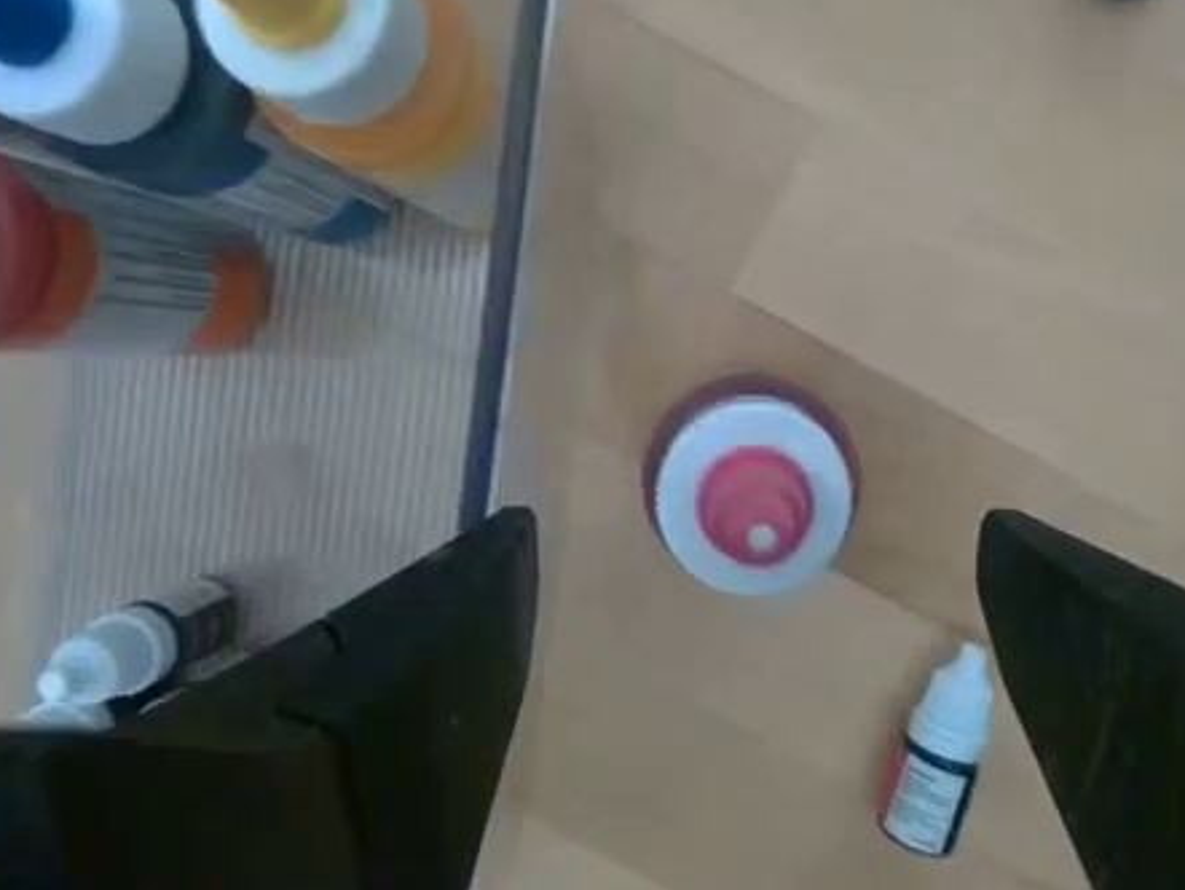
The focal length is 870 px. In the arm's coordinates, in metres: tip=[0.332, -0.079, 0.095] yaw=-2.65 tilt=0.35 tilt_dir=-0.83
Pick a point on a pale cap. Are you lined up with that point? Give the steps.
Pale cap: at (749, 497)
Going straight down, the gripper lands at: (775, 547)
Offset right in the picture ≈ -0.003 m
Offset up in the picture ≈ 0.006 m
Picture right, in the arm's axes = (cos(yaw), sin(yaw)) = (cos(-2.65), sin(-2.65)) = (-0.882, -0.472)
Picture up, in the arm's axes = (-sin(yaw), cos(yaw)) = (0.472, -0.882)
Move = offset right * picture right + offset up * picture up = -0.003 * (-0.882, -0.472) + 0.006 * (0.472, -0.882) = (0.005, -0.004) m
Target = tip + move = (0.332, -0.079) + (0.005, -0.004) = (0.337, -0.083) m
Length of the move = sqrt(0.005^2 + (-0.004)^2) = 0.006 m
Lined up (within 0.02 m)? 0.006 < 0.02, so yes
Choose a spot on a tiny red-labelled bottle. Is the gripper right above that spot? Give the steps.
Tiny red-labelled bottle: at (937, 759)
Going straight down, the gripper lands at: (775, 547)
Offset right in the picture ≈ 0.038 m
Offset up in the picture ≈ -0.065 m
Picture right, in the arm's axes = (cos(yaw), sin(yaw)) = (cos(-2.65), sin(-2.65)) = (-0.882, -0.472)
Picture up, in the arm's axes = (-sin(yaw), cos(yaw)) = (0.472, -0.882)
Move = offset right * picture right + offset up * picture up = 0.038 * (-0.882, -0.472) + (-0.065) * (0.472, -0.882) = (-0.064, 0.039) m
Target = tip + move = (0.332, -0.079) + (-0.064, 0.039) = (0.268, -0.040) m
Length of the move = sqrt((-0.064)^2 + 0.039^2) = 0.075 m
Lined up (within 0.02 m)? 0.075 >= 0.02, so no
